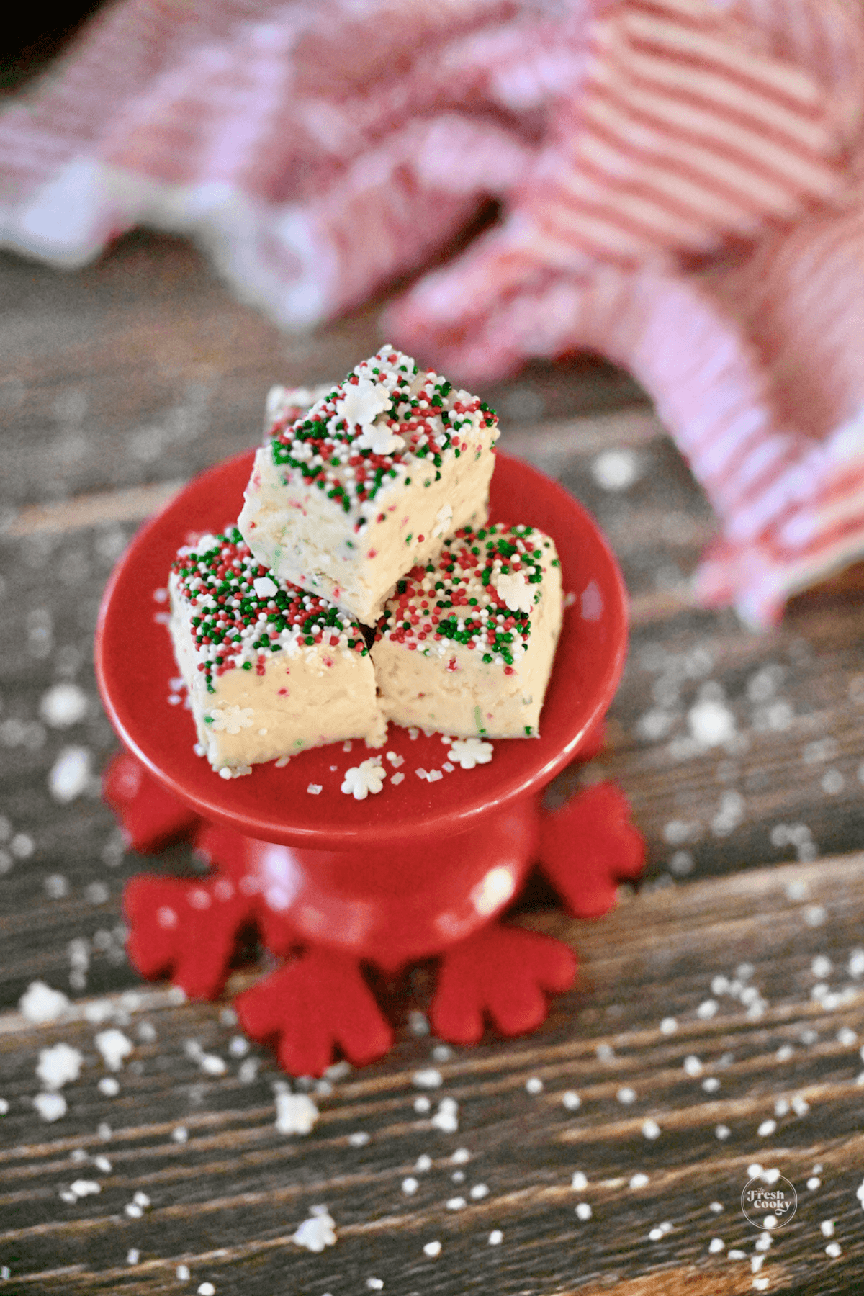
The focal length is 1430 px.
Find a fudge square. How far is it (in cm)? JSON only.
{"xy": [369, 481], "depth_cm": 24.7}
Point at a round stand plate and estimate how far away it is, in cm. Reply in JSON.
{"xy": [286, 788], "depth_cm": 26.8}
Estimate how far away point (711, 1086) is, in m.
0.314
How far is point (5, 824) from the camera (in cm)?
35.2
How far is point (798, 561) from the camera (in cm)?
37.3
